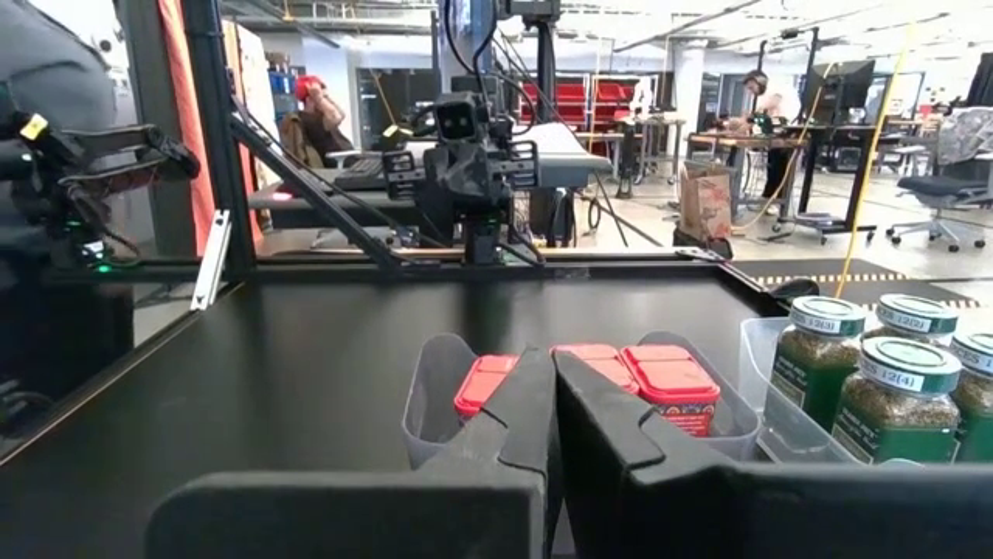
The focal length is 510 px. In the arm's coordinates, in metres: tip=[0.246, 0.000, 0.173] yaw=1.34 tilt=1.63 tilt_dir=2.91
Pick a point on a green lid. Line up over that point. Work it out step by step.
Green lid: at (916, 367)
Going straight down, the gripper lands: below the picture
Gap right in the picture ≈ 0.238 m
Gap up in the picture ≈ 0.172 m
Picture right, in the arm's axes = (cos(yaw), sin(yaw)) = (cos(1.34), sin(1.34)) = (0.229, 0.973)
Picture up, in the arm's axes = (-sin(yaw), cos(yaw)) = (-0.973, 0.229)
Move = gap right × picture right + gap up × picture up = 0.238 × (0.229, 0.973) + 0.172 × (-0.973, 0.229) = (-0.113, 0.271) m
New position = tip + move = (0.246, 0.000) + (-0.113, 0.271) = (0.133, 0.271) m
Length of the move = √((-0.113)² + 0.271²) = 0.294 m
Lined up before moving (within 0.02 m)? 0.294 ≥ 0.02, so no
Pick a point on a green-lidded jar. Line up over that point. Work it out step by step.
Green-lidded jar: at (897, 412)
Going straight down, the gripper lands: below the picture
Gap right in the picture ≈ 0.227 m
Gap up in the picture ≈ 0.164 m
Picture right, in the arm's axes = (cos(yaw), sin(yaw)) = (cos(1.34), sin(1.34)) = (0.229, 0.973)
Picture up, in the arm's axes = (-sin(yaw), cos(yaw)) = (-0.973, 0.229)
Move = gap right × picture right + gap up × picture up = 0.227 × (0.229, 0.973) + 0.164 × (-0.973, 0.229) = (-0.108, 0.258) m
New position = tip + move = (0.246, 0.000) + (-0.108, 0.258) = (0.138, 0.258) m
Length of the move = √((-0.108)² + 0.258²) = 0.280 m
Lined up before moving (within 0.02 m)? 0.280 ≥ 0.02, so no
